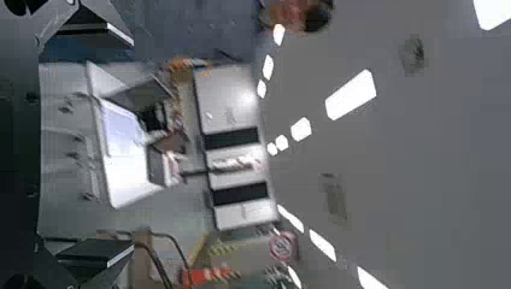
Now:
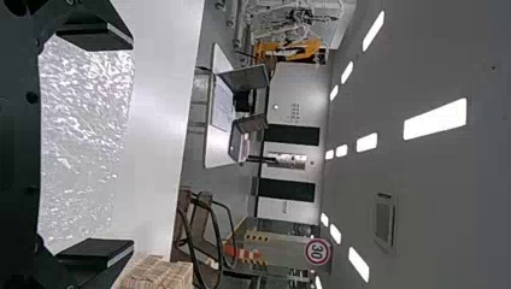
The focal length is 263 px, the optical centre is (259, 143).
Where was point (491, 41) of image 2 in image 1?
[375, 16]
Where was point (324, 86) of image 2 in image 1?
[250, 85]
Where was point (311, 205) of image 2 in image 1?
[268, 202]
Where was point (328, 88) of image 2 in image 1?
[254, 86]
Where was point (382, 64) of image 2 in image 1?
[295, 53]
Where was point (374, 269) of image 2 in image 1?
[336, 245]
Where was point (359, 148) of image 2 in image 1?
[297, 137]
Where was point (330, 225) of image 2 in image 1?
[291, 217]
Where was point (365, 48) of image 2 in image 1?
[280, 43]
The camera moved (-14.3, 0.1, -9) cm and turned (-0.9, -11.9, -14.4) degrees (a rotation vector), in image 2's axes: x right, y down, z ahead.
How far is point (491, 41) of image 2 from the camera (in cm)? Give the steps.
Same point in image 1: (375, 16)
Lens distortion: small
With the camera's turn undone = (375, 16) rotated by (0.9, 11.9, 14.4) degrees = (484, 38)
Disparity in x = 484 - 491 = -7 px, too small to triangulate
Depth by eye ≈ 231.9 cm
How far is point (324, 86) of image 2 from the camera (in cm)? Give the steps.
Same point in image 1: (250, 85)
Lens distortion: small
With the camera's turn undone = (250, 85) rotated by (0.9, 11.9, 14.4) degrees = (320, 86)
Disparity in x = 320 - 324 = -4 px, too small to triangulate
Depth by eye ≈ 983.8 cm
